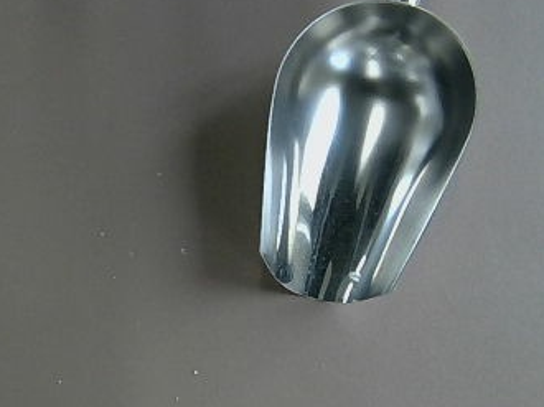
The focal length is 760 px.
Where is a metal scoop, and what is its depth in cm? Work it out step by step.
Position in the image: (376, 91)
Edges: (280, 69), (474, 86)
Span in the image = sqrt((474 - 280)^2 + (86 - 69)^2) = 195 px
Real span: about 9.1 cm
Distance = focal length * real span / span in the image = 760 * 9.1 / 195 = 35.5 cm
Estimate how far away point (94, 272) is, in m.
0.398
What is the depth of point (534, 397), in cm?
38.4
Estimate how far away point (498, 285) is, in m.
0.390
